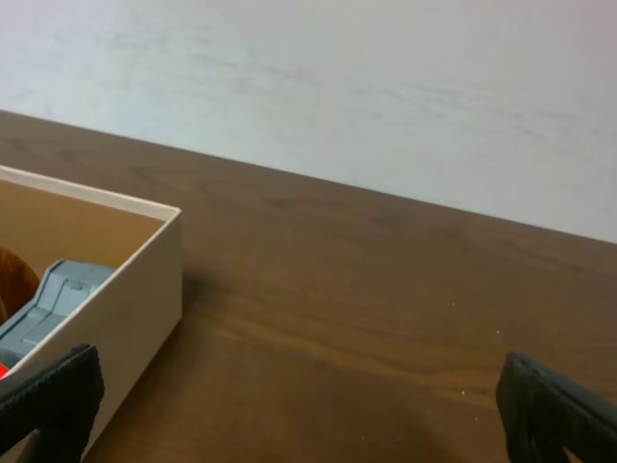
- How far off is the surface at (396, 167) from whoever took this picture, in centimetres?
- Approximately 59.9 centimetres.
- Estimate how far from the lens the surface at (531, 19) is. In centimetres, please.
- Maybe 49.2 centimetres.
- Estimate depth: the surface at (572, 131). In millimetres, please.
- The surface at (572, 131) sits about 537 millimetres away.
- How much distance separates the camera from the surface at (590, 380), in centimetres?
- I'd say 35.2 centimetres.
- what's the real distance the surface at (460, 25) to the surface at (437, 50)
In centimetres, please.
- The distance is about 3.7 centimetres.
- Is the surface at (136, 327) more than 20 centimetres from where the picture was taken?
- Yes
